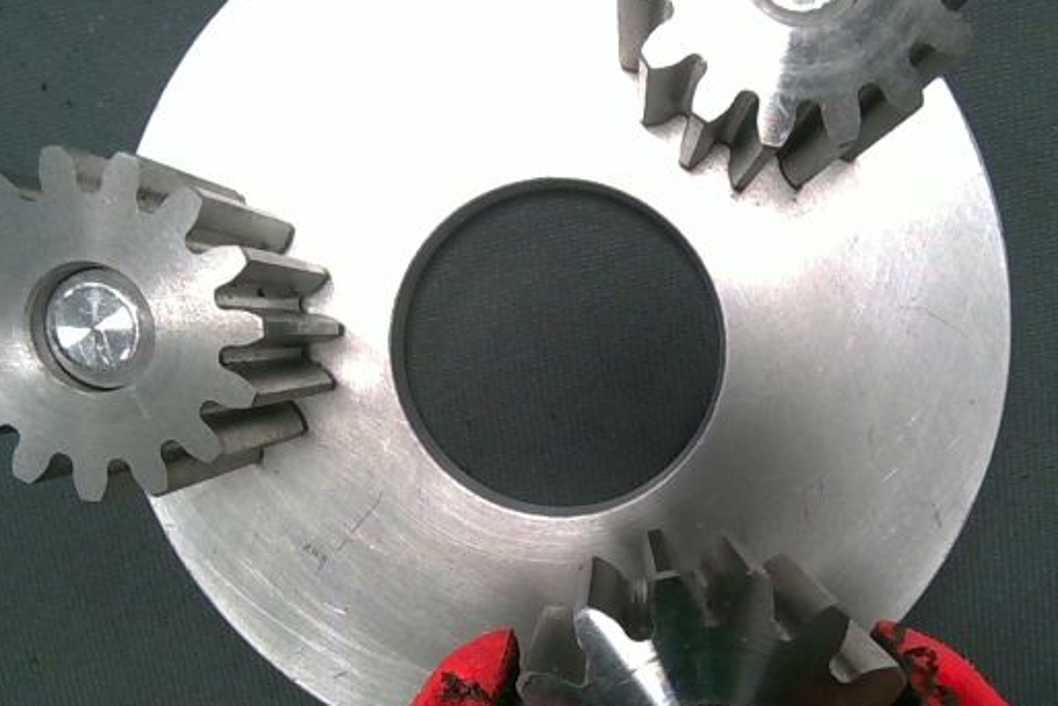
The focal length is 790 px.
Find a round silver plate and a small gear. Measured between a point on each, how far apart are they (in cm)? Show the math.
Round silver plate: at (359, 93), depth ≈ 11.4 cm
Small gear: at (135, 329), depth ≈ 9.4 cm
Gap across the image ≈ 4.2 cm
Depth gap = 11.4 - 9.4 = 2.0 cm
Distance = √(gap across the image² + depth gap²) = √(4.2² + 2.0²) = 4.7 cm
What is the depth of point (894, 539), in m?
0.12
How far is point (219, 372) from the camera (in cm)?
9.4
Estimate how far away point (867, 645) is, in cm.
8.0
